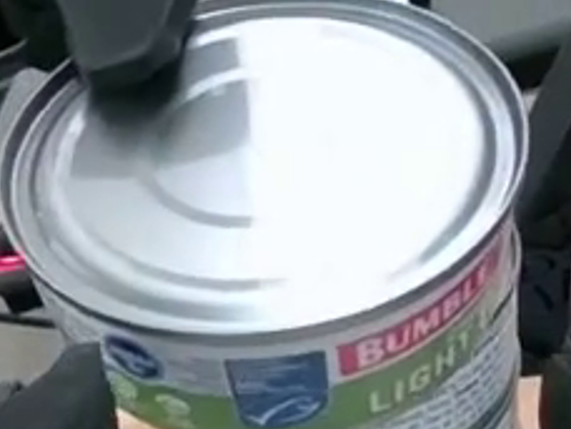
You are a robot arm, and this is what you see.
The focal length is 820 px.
### Tell me the distance from the camera to the round can at [269, 244].
A. 5 in
B. 10 in
C. 2 in
A. 5 in

### open gripper how much for the round can at [269, 244]?
A. 6 in
B. 3 in
C. 11 in
D. 2 in
B. 3 in

